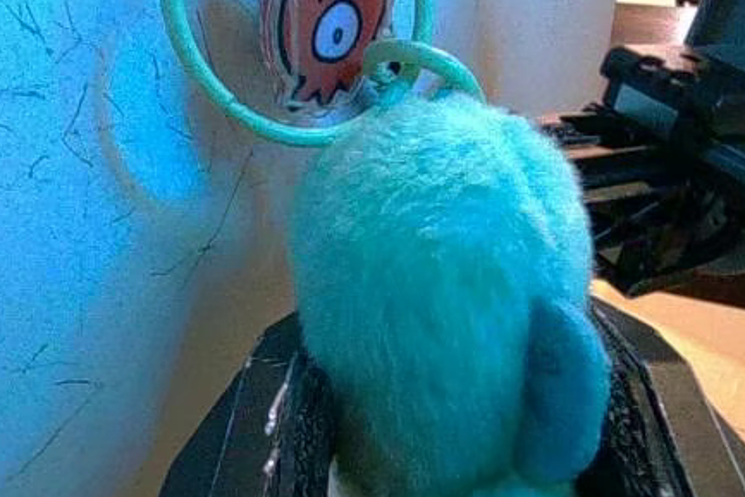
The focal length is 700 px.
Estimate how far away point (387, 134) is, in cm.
8.6
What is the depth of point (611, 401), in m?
0.077
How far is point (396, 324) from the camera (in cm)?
7.5
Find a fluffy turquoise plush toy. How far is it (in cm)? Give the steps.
Location: (441, 245)
Edges: (334, 395), (607, 359)
Size in pixels = √((607 − 334)² + (395 − 359)²) = 275 px
Actual size ≈ 3.1 cm
Depth = focal length × actual size / size in pixels = 700 × 3.1 / 275 = 7.9 cm
